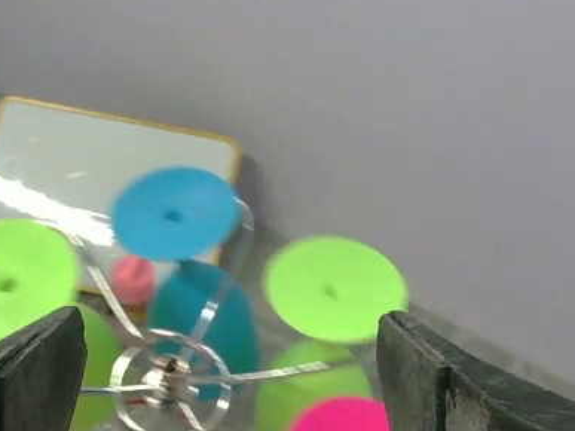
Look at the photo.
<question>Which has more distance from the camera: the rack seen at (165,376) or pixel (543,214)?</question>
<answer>Pixel (543,214).</answer>
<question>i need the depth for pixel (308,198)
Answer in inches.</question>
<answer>Approximately 28.9 in.</answer>
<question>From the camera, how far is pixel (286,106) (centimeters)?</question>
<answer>Approximately 66.7 cm.</answer>
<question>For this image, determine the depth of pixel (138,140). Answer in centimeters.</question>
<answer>Approximately 69.3 cm.</answer>
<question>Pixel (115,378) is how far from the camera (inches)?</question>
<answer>Approximately 10.9 in.</answer>
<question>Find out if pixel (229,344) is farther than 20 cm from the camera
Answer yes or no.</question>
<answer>Yes.</answer>
